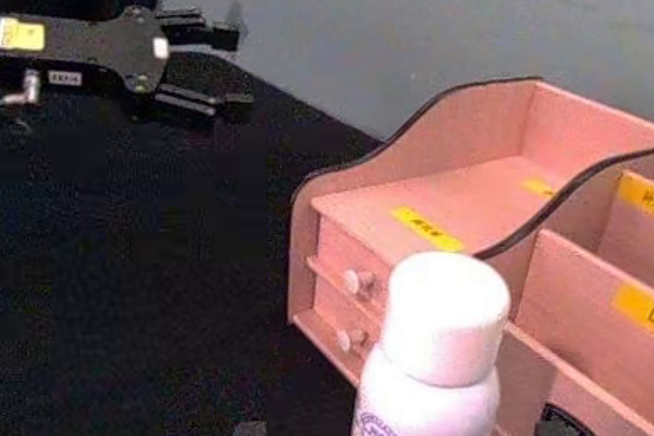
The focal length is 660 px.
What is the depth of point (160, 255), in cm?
45.2
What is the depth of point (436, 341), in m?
0.179
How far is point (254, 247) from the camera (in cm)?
47.5
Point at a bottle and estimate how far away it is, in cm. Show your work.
Location: (428, 401)
Opposite edges: (357, 411), (490, 435)
Size in the image = √((490 − 357)² + (435 − 411)²) = 135 px
Physical size ≈ 4.1 cm
Depth = focal length × physical size / size in the image = 660 × 4.1 / 135 = 20.0 cm
